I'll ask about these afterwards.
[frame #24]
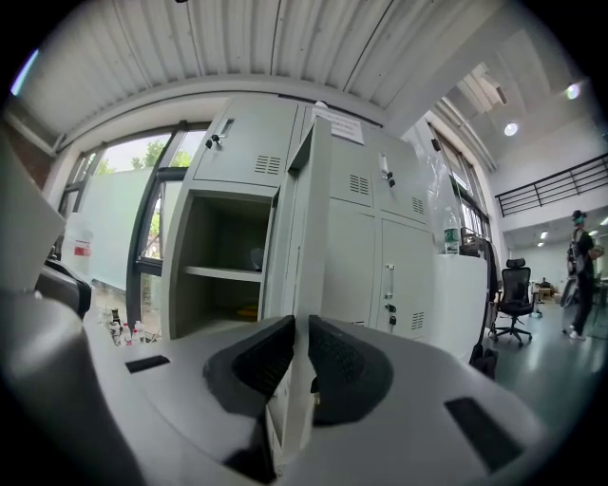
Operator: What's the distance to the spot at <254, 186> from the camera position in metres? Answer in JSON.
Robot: {"answer_m": 0.353}
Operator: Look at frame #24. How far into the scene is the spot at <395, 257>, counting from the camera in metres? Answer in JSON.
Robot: {"answer_m": 0.413}
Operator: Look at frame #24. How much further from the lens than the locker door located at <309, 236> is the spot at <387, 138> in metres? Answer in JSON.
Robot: {"answer_m": 0.382}
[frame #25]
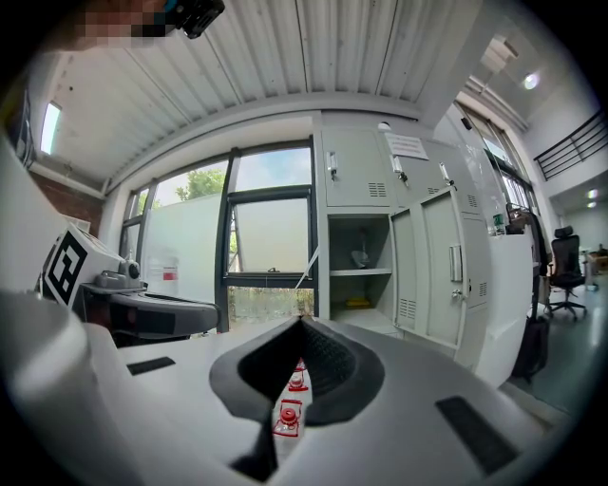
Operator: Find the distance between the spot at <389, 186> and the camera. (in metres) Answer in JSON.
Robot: {"answer_m": 0.505}
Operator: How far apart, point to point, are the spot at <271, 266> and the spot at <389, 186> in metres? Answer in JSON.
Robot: {"answer_m": 1.223}
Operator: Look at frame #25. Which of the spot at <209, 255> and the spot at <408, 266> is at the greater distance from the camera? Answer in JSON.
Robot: {"answer": "spot at <209, 255>"}
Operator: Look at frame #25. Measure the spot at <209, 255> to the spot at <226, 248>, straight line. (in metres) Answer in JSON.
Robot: {"answer_m": 0.288}
